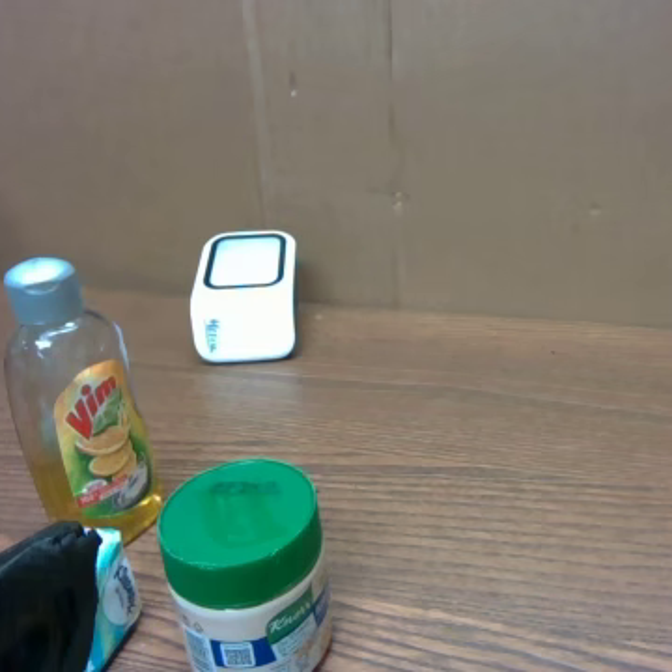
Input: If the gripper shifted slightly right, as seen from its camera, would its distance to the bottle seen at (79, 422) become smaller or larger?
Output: larger
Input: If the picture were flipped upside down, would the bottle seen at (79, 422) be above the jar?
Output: no
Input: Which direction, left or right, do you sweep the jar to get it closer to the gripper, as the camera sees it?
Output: right
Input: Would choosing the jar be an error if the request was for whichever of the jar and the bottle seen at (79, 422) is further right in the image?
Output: no
